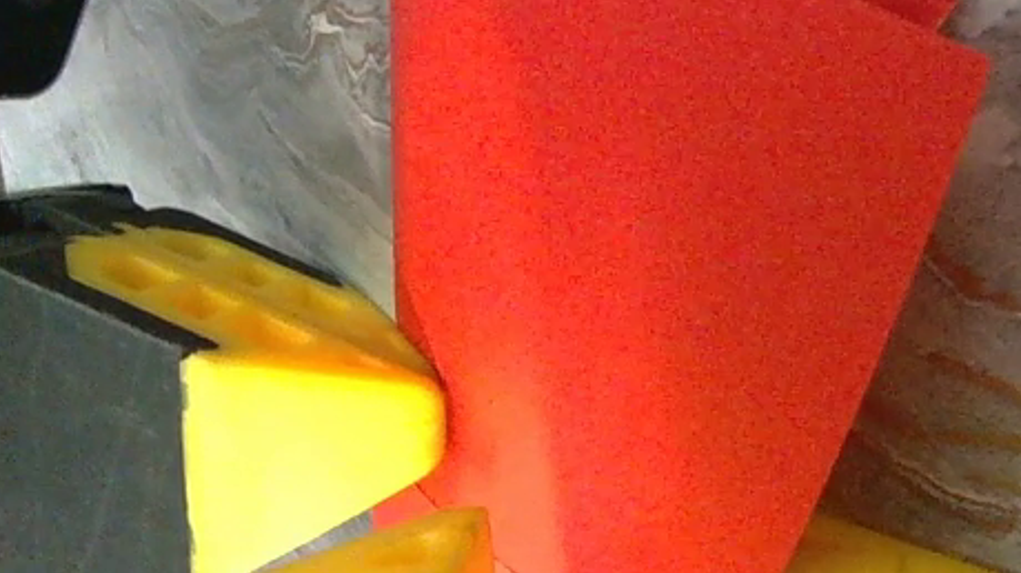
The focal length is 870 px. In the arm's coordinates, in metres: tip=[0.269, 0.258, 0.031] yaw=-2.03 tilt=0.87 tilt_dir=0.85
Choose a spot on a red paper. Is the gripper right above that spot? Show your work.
Red paper: at (662, 283)
Where the gripper would land: (647, 520)
Offset right in the picture ≈ 0.001 m
Offset up in the picture ≈ 0.027 m
Picture right, in the arm's axes = (cos(yaw), sin(yaw)) = (cos(-2.03), sin(-2.03)) = (-0.443, -0.896)
Picture up, in the arm's axes = (-sin(yaw), cos(yaw)) = (0.896, -0.443)
Move = offset right × picture right + offset up × picture up = 0.001 × (-0.443, -0.896) + 0.027 × (0.896, -0.443) = (0.024, -0.013) m
Goal = tip + move = (0.269, 0.258) + (0.024, -0.013) = (0.293, 0.245) m
Distance to move = √(0.024² + (-0.013)²) = 0.027 m
Lined up (within 0.02 m)? 0.027 ≥ 0.02, so no
